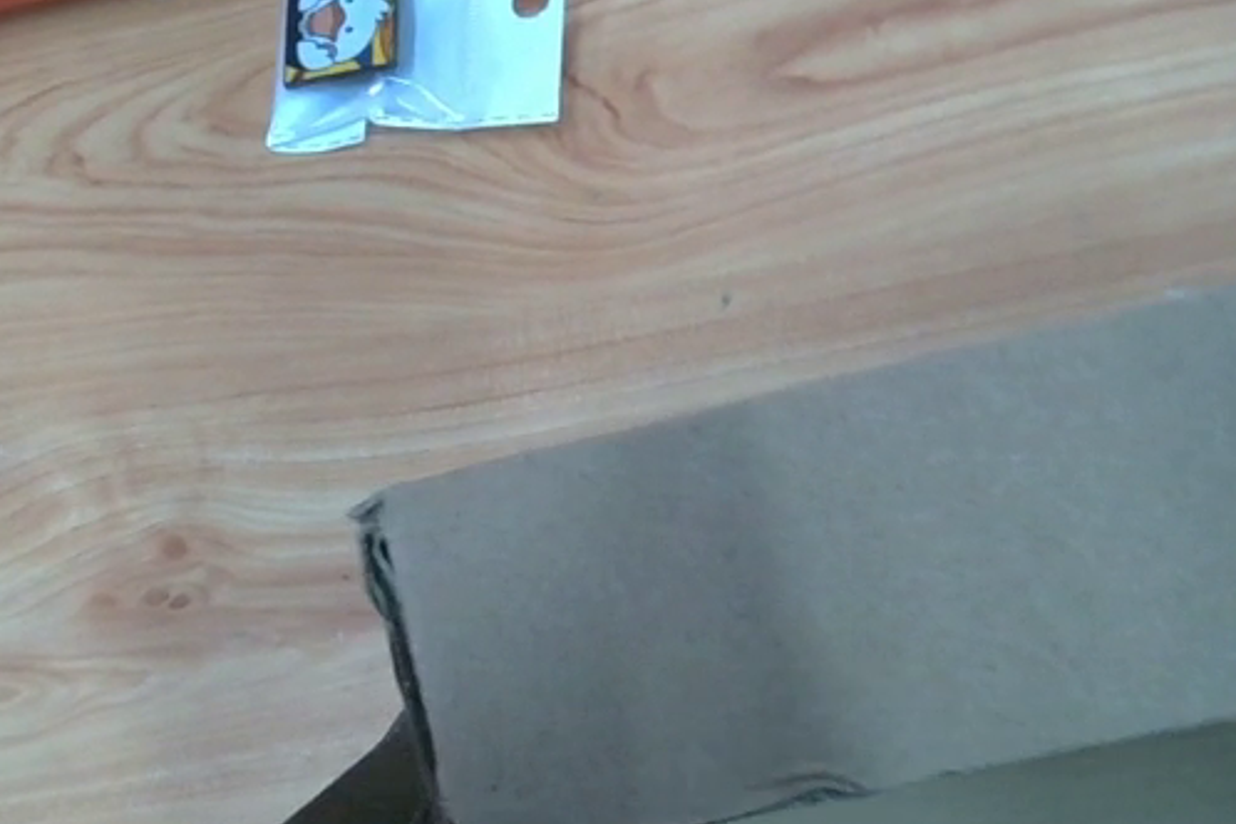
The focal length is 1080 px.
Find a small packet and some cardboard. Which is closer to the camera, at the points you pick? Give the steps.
Small packet: at (420, 23), depth ≈ 22.2 cm
Cardboard: at (1165, 519), depth ≈ 7.7 cm
Depths: 7.7 < 22.2
Closer to the camera: cardboard
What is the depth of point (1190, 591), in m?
0.077
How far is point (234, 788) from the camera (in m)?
0.214
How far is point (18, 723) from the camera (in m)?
0.223
